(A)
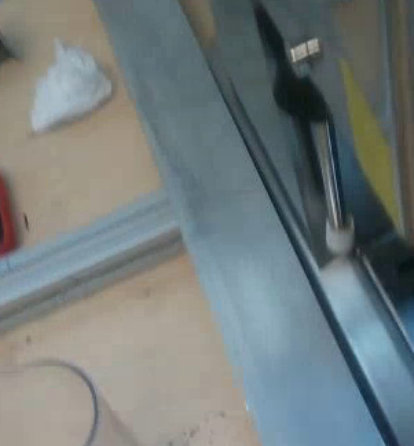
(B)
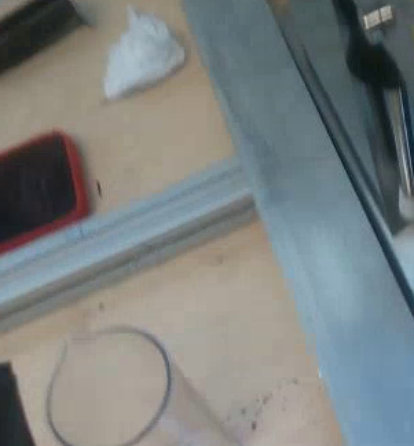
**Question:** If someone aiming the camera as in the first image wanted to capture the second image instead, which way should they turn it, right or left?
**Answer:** Left

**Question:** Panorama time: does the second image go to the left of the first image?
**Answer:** Yes

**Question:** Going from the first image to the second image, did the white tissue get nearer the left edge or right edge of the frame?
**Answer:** Right edge

